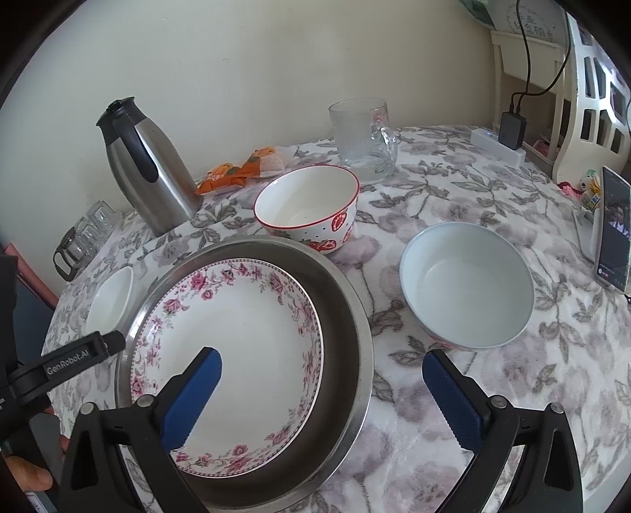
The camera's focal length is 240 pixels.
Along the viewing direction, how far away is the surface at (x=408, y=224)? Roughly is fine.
I'd say 0.26 metres.
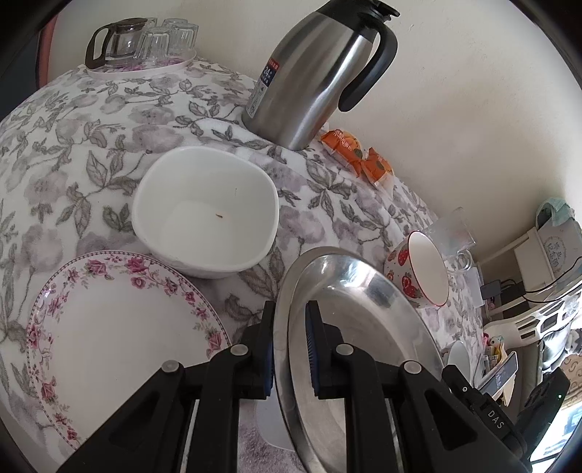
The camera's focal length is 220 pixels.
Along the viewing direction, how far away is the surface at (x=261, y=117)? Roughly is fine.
I'd say 0.28 metres.
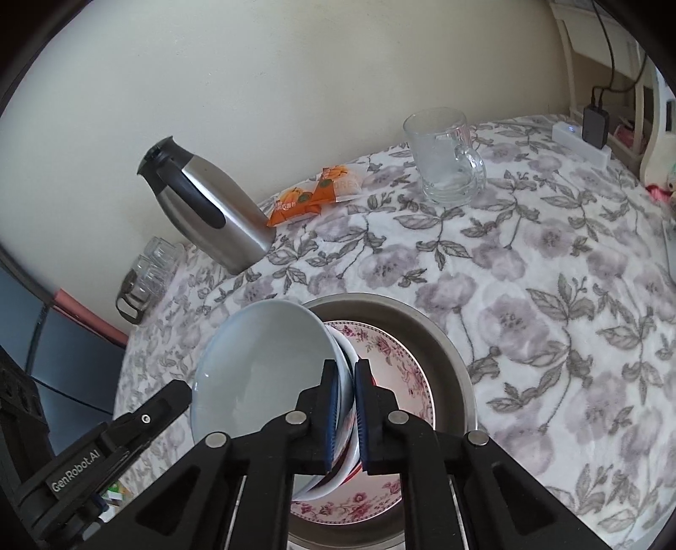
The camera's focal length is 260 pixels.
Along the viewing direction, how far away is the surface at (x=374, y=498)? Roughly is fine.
I'd say 0.16 metres.
